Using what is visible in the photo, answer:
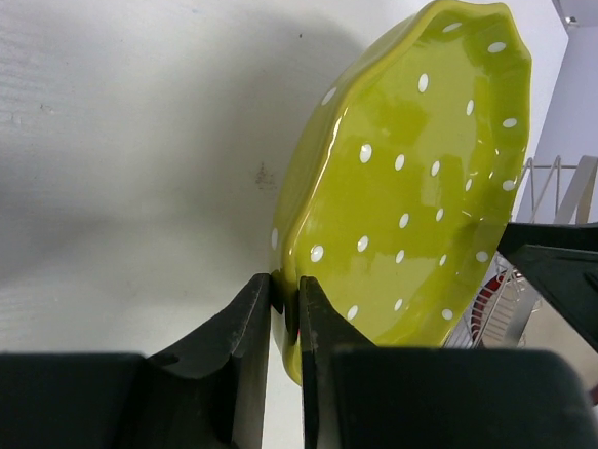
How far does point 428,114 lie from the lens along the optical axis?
0.19 m

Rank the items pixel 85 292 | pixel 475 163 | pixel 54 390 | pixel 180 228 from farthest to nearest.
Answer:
pixel 475 163 > pixel 180 228 > pixel 85 292 > pixel 54 390

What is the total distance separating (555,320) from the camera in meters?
0.56

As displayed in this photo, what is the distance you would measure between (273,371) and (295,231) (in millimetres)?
181

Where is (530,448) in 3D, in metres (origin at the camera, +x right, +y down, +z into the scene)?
(0.017, 0.017, 0.029)

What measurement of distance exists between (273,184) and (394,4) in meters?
0.15

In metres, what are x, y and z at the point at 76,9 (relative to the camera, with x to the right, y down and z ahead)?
(-0.076, -0.073, 0.139)

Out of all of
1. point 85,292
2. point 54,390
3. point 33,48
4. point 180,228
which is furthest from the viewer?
point 180,228

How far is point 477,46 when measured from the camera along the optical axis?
0.19m

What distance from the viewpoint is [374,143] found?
0.564 ft

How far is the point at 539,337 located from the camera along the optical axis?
0.56m

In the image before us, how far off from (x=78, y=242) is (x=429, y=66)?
16.5 centimetres

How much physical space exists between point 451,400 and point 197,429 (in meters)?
0.04

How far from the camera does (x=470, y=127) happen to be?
22.0 cm

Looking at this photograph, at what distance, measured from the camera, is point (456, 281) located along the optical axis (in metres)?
0.26

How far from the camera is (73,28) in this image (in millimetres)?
139

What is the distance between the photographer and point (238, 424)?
0.07 metres

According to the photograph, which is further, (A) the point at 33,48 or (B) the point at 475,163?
(B) the point at 475,163

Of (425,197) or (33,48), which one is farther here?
(425,197)

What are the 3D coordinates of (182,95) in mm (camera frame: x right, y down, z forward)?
(-51, -56, 176)

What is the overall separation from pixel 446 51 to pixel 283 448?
12.02 inches

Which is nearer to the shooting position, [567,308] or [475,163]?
[567,308]
